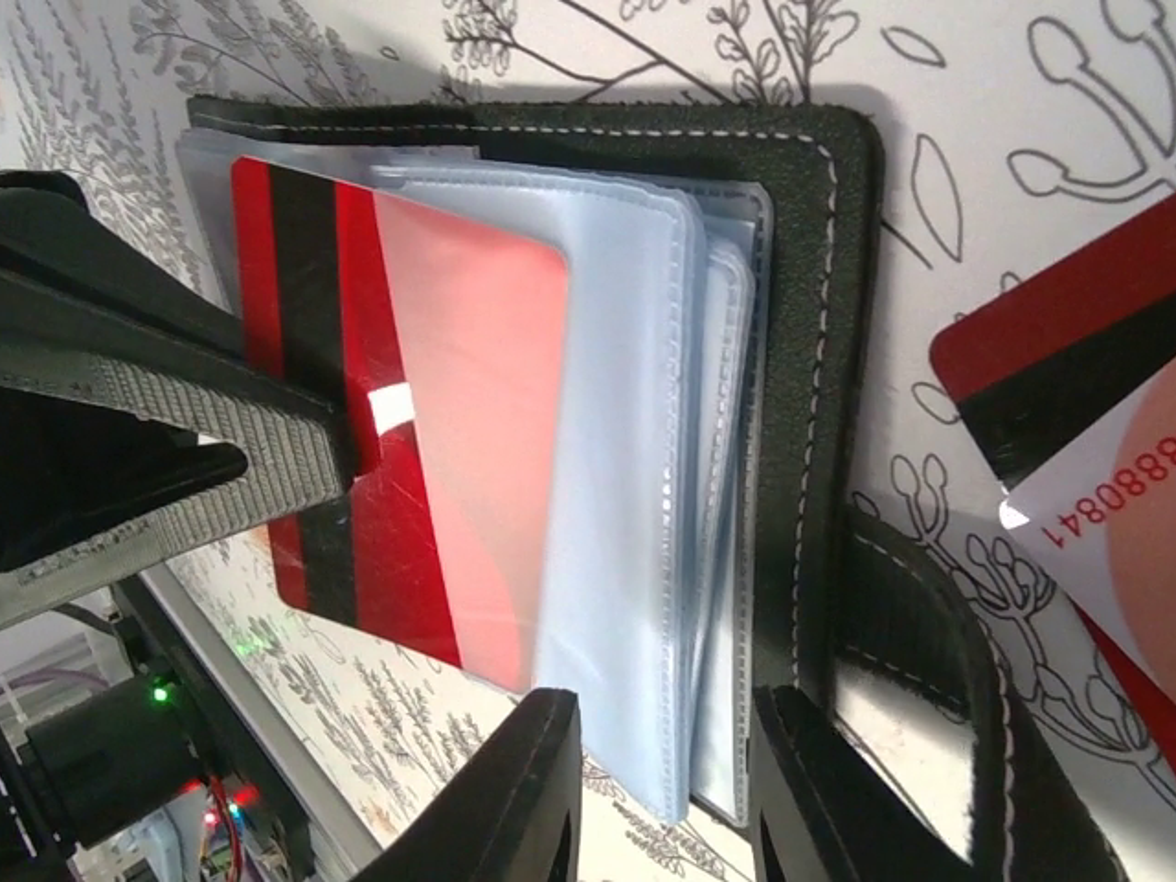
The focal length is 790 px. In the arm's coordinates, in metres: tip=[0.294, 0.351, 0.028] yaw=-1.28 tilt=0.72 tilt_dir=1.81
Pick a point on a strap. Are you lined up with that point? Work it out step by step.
Strap: at (906, 623)
Spot straight below the gripper: (741, 674)
Gap right in the picture: about 0.020 m
Gap up in the picture: about 0.015 m
Picture right, in the arm's axes = (cos(yaw), sin(yaw)) = (cos(-1.28), sin(-1.28)) = (0.287, -0.958)
Picture up, in the arm's axes = (-sin(yaw), cos(yaw)) = (0.958, 0.287)
Move = gap right * picture right + gap up * picture up = 0.020 * (0.287, -0.958) + 0.015 * (0.958, 0.287) = (0.020, -0.015) m
New position = tip + move = (0.294, 0.351) + (0.020, -0.015) = (0.314, 0.336) m
Distance to move = sqrt(0.020^2 + (-0.015)^2) = 0.025 m
Lined up (within 0.02 m)? 0.025 >= 0.02, so no
